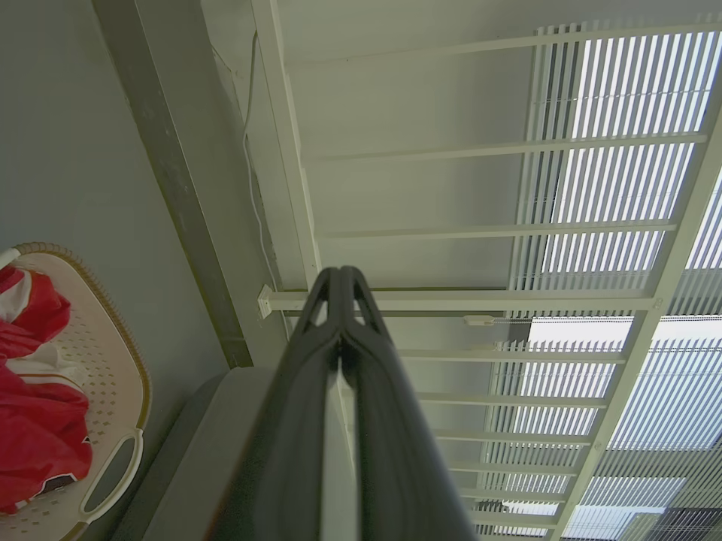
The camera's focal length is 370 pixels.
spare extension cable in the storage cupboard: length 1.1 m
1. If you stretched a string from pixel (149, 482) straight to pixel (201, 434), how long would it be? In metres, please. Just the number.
0.105
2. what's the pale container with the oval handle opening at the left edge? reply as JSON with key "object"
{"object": "laundry basket"}
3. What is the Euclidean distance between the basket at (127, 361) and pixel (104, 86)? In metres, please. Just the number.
0.450
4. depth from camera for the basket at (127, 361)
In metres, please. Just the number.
0.447
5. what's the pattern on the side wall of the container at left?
It's dotted with rows of small holes.
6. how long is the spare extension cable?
The spare extension cable is 1.1 m long.
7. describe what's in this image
A tilted indoor view past a dark gripper, with a laundry basket of red and white fabric on the left, a grey padded surface at the bottom, and a pale metal frame in front of windows with vertical blinds on the right.
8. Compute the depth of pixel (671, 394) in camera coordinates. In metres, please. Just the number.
1.252
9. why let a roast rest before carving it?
Resting lets the juices settle back into the meat so less runs out when it's cut.
